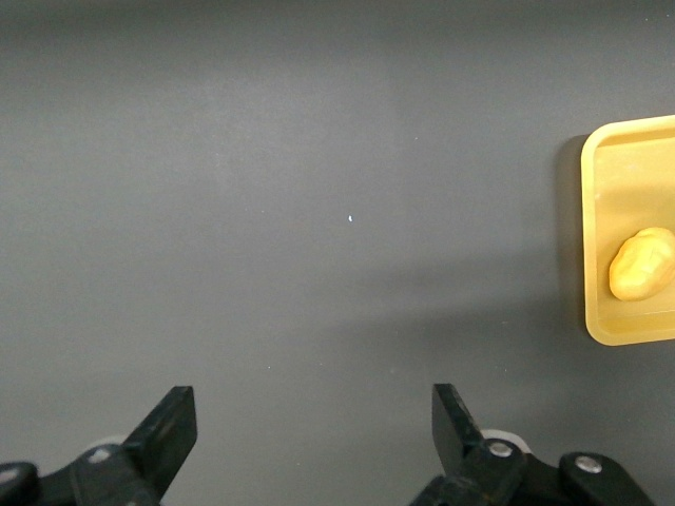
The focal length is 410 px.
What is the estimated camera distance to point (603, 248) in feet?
1.640

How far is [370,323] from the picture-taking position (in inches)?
20.70

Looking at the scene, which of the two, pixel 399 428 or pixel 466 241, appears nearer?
pixel 466 241

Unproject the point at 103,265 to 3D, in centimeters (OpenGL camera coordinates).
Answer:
(-30.1, -1.0, -51.5)

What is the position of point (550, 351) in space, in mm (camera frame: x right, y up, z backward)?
(273, -123, -531)

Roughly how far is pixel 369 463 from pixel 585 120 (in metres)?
0.518

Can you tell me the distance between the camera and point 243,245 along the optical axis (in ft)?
1.670

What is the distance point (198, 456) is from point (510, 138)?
0.583 m

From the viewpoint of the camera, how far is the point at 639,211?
0.492m

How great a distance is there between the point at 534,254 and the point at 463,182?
128 millimetres

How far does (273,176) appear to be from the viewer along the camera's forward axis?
1.622ft

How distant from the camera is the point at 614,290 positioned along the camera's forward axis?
19.13 inches

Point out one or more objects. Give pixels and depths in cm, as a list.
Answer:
- tray [593,211]: 47.7 cm

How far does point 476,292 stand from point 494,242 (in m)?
0.066

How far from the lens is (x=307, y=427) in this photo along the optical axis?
552mm

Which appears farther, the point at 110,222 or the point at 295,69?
the point at 110,222

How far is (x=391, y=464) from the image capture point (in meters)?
0.560
